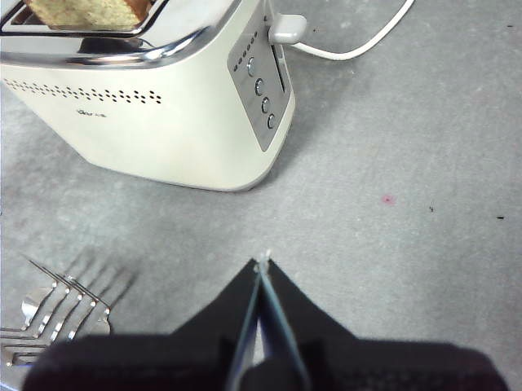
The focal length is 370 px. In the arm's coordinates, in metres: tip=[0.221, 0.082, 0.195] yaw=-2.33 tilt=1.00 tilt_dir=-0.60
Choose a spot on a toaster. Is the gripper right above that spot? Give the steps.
Toaster: at (148, 122)
Going straight down, the gripper lands at: (323, 364)
Error right in the picture ≈ -0.113 m
Error up in the picture ≈ 0.159 m
Picture right, in the arm's axes = (cos(yaw), sin(yaw)) = (cos(-2.33), sin(-2.33)) = (-0.688, -0.725)
Picture up, in the arm's axes = (-sin(yaw), cos(yaw)) = (0.725, -0.688)
Move = error right × picture right + error up × picture up = -0.113 × (-0.688, -0.725) + 0.159 × (0.725, -0.688) = (0.193, -0.027) m
New position = tip + move = (0.221, 0.082) + (0.193, -0.027) = (0.414, 0.055) m
Distance to move = √(0.193² + (-0.027)²) = 0.195 m
Lined up (within 0.02 m)? 0.195 ≥ 0.02, so no
